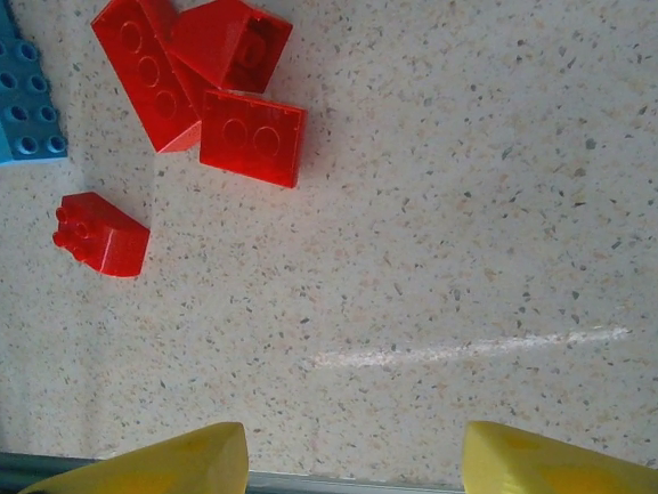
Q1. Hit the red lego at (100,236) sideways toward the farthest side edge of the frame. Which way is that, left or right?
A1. Right.

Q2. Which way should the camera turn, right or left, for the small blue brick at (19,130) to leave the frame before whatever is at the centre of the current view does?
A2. Right.

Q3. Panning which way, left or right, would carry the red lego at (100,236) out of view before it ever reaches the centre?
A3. Right.

